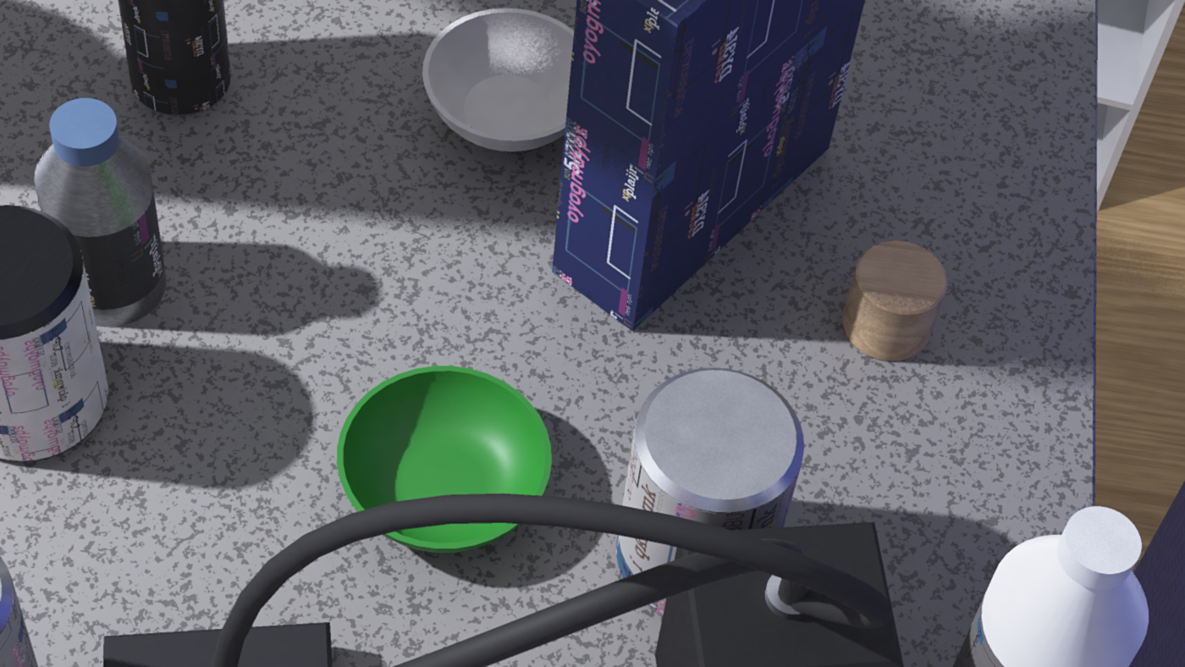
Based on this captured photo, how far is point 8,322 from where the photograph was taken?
972mm

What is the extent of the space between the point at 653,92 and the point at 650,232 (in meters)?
0.098

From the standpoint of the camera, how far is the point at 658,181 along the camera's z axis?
1031 mm

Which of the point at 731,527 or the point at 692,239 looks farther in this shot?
the point at 692,239

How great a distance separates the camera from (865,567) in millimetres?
925

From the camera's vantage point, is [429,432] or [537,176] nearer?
[429,432]

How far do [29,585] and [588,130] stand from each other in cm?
33.1

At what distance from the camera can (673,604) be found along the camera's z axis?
958 millimetres

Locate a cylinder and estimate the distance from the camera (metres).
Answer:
(894, 300), 1.096 metres

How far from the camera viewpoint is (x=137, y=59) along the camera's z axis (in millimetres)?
1154

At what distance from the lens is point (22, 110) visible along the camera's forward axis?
118.1 cm

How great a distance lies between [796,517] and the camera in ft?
3.515

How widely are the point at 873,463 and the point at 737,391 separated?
141mm

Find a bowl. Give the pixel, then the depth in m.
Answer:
[443,449], 1.075 m

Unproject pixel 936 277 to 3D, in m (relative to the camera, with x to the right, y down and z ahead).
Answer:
(0.170, -0.028, 1.106)

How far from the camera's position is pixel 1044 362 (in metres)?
1.133

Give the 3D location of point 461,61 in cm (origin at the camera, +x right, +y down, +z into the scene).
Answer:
(-7.0, -14.7, 120.3)

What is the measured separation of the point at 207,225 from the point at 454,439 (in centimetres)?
18.2

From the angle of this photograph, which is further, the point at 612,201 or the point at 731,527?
the point at 612,201
